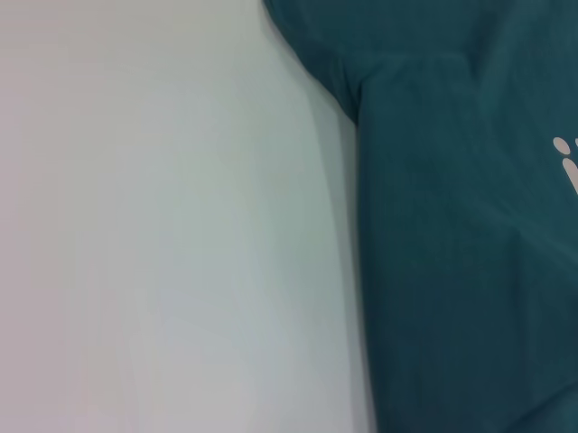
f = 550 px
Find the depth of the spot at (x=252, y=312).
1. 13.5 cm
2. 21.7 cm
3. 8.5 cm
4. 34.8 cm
2. 21.7 cm
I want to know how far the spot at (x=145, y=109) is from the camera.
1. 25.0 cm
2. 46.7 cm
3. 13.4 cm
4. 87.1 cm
1. 25.0 cm
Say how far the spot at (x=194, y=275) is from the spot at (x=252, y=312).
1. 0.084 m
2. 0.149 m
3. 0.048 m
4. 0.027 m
4. 0.027 m
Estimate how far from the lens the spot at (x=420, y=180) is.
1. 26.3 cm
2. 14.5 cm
1. 26.3 cm
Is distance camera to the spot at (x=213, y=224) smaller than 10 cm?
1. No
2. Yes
1. No
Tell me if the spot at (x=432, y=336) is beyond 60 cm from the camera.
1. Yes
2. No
2. No
